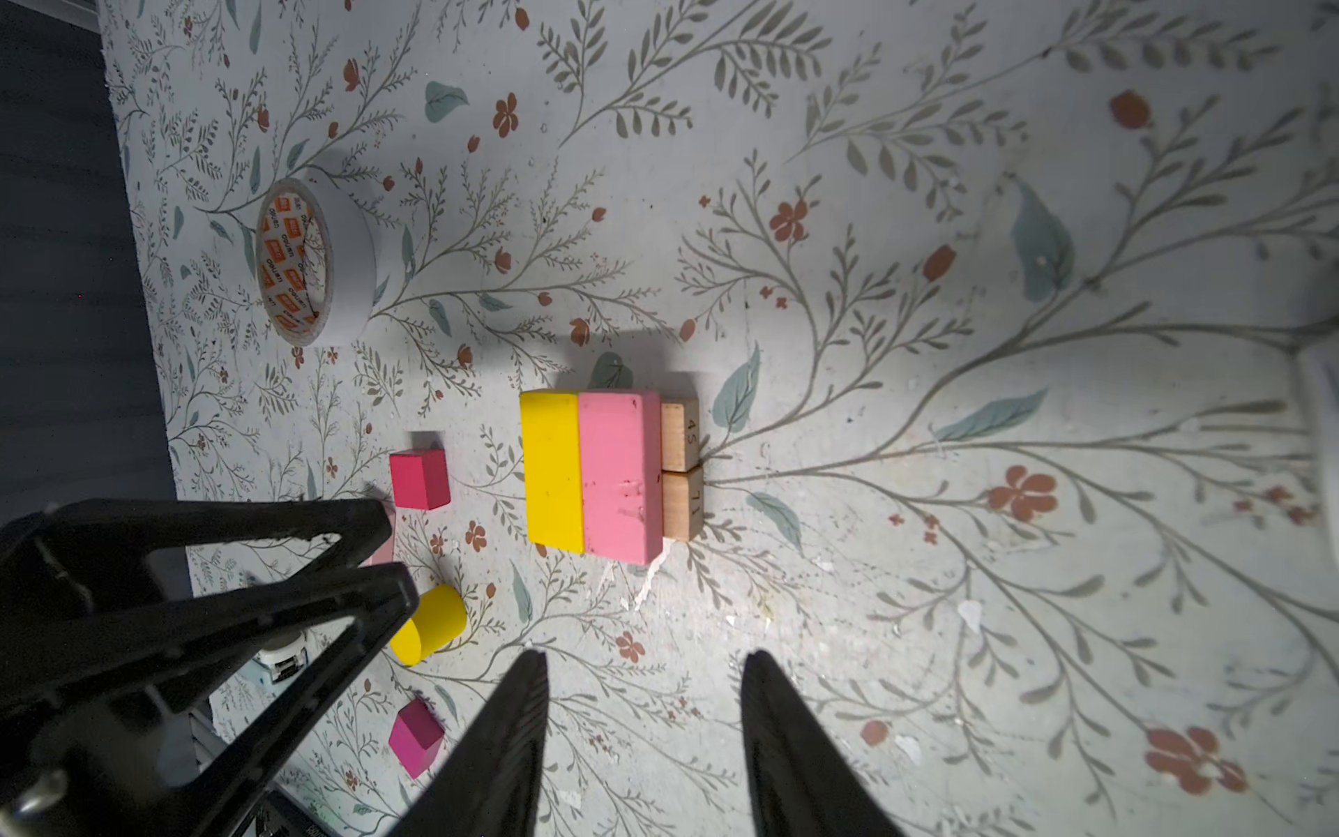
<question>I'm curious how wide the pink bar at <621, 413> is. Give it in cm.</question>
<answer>3.0 centimetres.</answer>
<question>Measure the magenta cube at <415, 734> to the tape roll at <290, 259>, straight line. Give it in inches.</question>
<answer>11.7 inches.</answer>
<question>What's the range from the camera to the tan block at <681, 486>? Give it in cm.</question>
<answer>17.8 centimetres.</answer>
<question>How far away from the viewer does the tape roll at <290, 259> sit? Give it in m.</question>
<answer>0.311 metres.</answer>
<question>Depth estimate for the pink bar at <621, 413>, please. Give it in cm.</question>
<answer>16.9 centimetres.</answer>
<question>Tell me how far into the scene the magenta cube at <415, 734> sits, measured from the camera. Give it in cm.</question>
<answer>29.3 centimetres.</answer>
